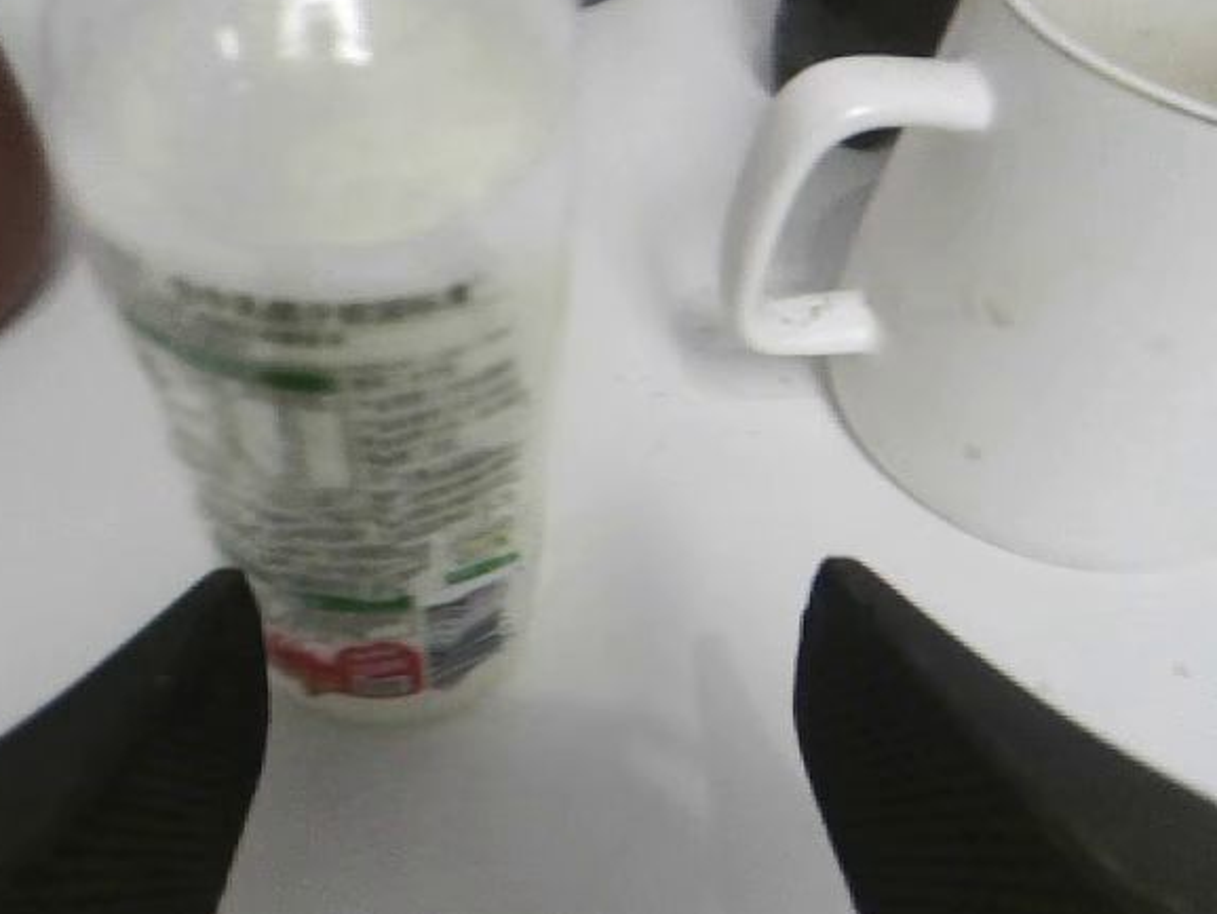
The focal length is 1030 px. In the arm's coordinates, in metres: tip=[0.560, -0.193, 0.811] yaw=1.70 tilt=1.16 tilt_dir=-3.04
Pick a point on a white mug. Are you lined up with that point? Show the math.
White mug: pixel (1017, 330)
Going straight down, the gripper lands at: (516, 797)
Gap right in the image ~ 0.080 m
Gap up in the image ~ 0.061 m
Image right, in the arm's axes = (cos(yaw), sin(yaw)) = (cos(1.70), sin(1.70)) = (-0.129, 0.992)
Image up, in the arm's axes = (-sin(yaw), cos(yaw)) = (-0.992, -0.129)
Move = gap right * image right + gap up * image up = 0.080 * (-0.129, 0.992) + 0.061 * (-0.992, -0.129) = (-0.071, 0.071) m
Goal = tip + move = (0.560, -0.193) + (-0.071, 0.071) = (0.489, -0.122) m
Length of the move = sqrt((-0.071)**2 + 0.071**2) = 0.100 m
Lined up (within 0.02 m)? 0.100 >= 0.02, so no
